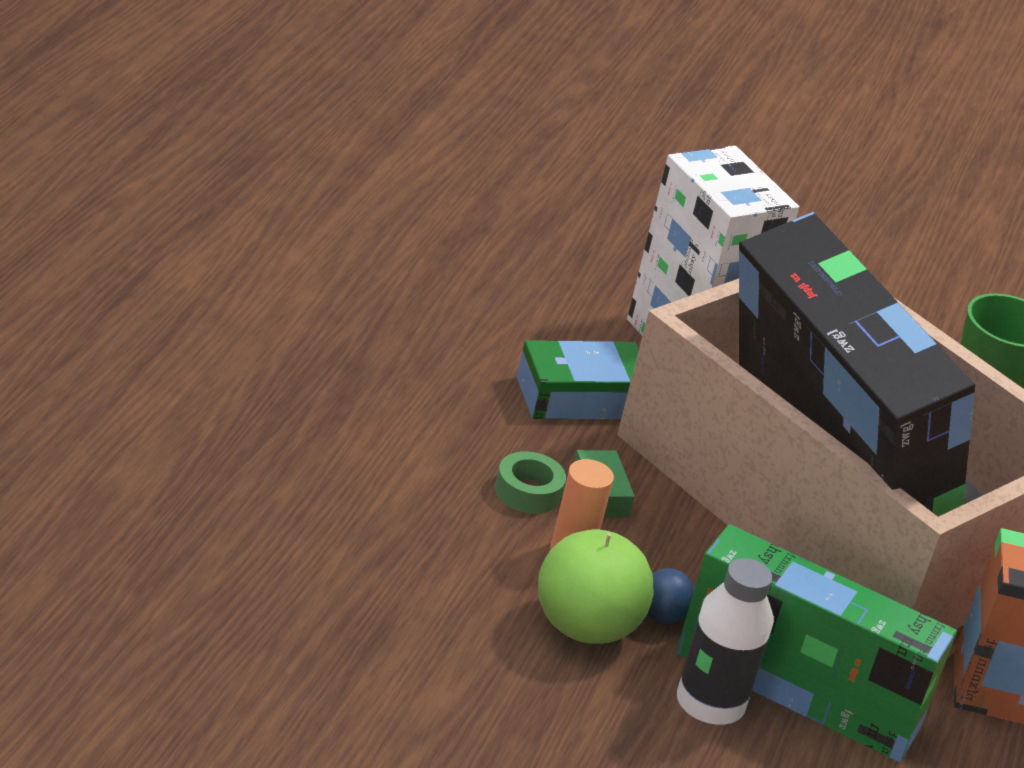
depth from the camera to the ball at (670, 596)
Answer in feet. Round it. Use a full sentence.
From where the picture was taken, the ball at (670, 596) is about 6 ft away.
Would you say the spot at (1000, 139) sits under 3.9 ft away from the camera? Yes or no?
No
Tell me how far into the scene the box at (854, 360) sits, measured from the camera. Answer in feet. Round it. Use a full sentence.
From where the picture was taken, the box at (854, 360) is about 6 ft away.
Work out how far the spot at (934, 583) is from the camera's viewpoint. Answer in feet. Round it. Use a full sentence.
The distance between the camera and the spot at (934, 583) comes out to 6 ft.
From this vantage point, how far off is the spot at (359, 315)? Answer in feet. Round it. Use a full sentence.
From the viewpoint of this photo, the spot at (359, 315) is 7 ft away.
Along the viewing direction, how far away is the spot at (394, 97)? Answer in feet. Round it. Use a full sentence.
In this image, the depth of the spot at (394, 97) is roughly 8 ft.
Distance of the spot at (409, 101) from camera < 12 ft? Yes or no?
Yes
